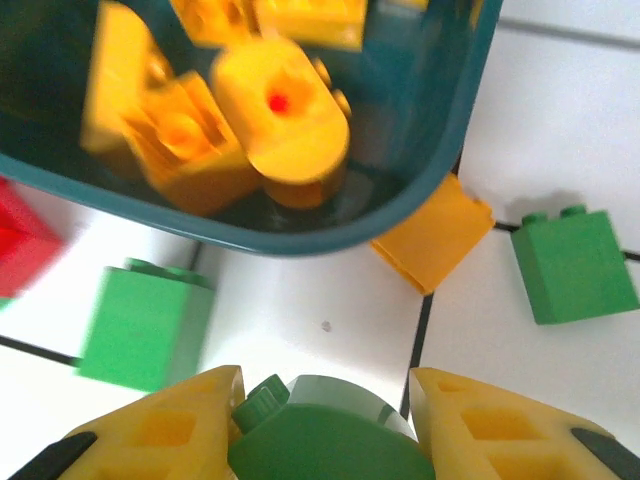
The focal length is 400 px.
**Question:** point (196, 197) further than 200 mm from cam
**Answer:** no

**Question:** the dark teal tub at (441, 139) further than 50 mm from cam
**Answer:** yes

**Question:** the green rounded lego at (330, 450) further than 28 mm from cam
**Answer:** yes

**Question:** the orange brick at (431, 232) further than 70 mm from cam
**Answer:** yes

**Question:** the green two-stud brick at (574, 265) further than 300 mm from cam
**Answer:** no

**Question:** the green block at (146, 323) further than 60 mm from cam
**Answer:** yes

